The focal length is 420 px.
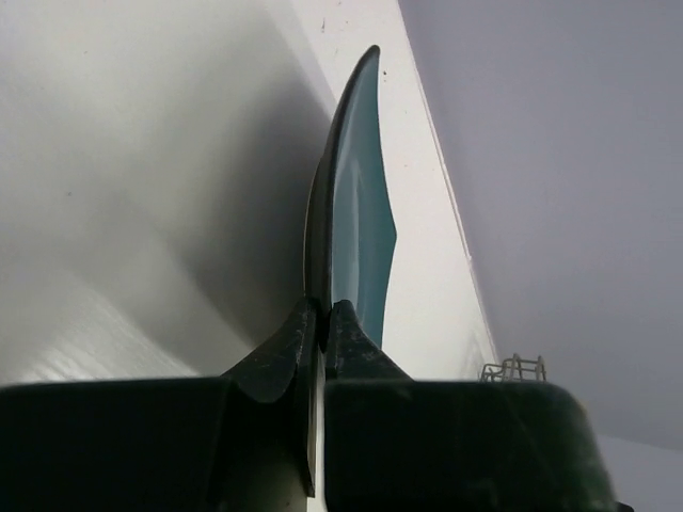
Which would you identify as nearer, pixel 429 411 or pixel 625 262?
pixel 429 411

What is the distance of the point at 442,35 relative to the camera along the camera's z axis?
43.1 centimetres

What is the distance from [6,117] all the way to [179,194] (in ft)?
0.208

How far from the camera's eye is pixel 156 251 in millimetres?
168

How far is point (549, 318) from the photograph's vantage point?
68.8 centimetres

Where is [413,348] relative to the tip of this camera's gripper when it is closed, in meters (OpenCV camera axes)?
(0.075, 0.070, 0.268)

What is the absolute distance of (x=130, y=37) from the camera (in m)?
0.158

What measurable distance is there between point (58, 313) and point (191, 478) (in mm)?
134

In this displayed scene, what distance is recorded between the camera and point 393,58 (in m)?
0.377

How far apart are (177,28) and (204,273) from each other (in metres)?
0.106

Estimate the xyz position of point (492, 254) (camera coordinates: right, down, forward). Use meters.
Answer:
(0.223, -0.012, 0.629)

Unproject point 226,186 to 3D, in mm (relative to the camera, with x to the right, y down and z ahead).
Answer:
(-57, -37, 201)

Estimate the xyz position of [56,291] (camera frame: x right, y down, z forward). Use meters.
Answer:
(-0.095, 0.010, 0.137)

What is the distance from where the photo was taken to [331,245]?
0.147 m

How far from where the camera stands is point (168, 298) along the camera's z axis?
17.4 cm

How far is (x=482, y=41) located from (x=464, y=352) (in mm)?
392

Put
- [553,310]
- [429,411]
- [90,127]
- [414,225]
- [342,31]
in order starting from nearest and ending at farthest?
[429,411]
[90,127]
[342,31]
[414,225]
[553,310]

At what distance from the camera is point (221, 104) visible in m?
0.199

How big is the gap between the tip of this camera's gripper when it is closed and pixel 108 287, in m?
0.081

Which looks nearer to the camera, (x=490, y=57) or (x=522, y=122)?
(x=490, y=57)

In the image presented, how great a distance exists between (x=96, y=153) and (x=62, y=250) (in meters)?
0.037

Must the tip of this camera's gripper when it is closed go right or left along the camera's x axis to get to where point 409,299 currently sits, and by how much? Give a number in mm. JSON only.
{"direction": "right", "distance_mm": 69}

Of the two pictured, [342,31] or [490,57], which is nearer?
[342,31]

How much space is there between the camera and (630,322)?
62.9cm

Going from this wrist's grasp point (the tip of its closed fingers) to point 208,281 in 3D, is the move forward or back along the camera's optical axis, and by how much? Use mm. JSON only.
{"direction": "forward", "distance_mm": 43}

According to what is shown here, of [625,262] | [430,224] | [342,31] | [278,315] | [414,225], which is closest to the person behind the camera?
[278,315]

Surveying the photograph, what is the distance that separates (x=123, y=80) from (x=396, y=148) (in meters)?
0.263
